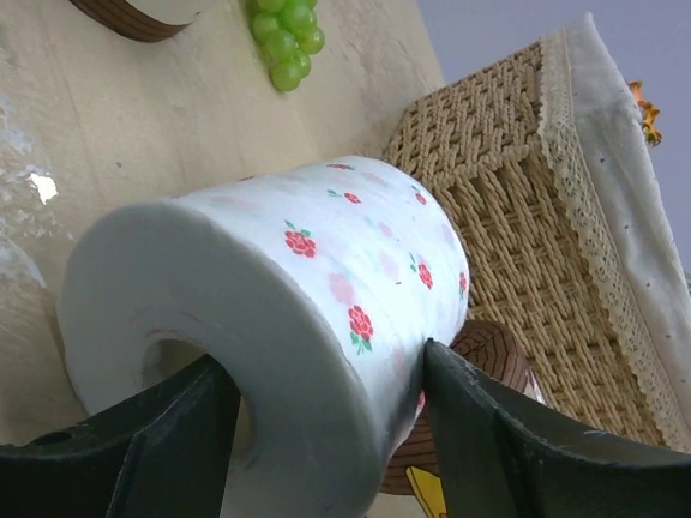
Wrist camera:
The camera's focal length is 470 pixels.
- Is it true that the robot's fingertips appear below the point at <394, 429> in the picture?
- no
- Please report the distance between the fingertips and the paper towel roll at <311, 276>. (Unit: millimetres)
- about 48 millimetres
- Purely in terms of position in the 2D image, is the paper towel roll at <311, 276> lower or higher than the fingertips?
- higher
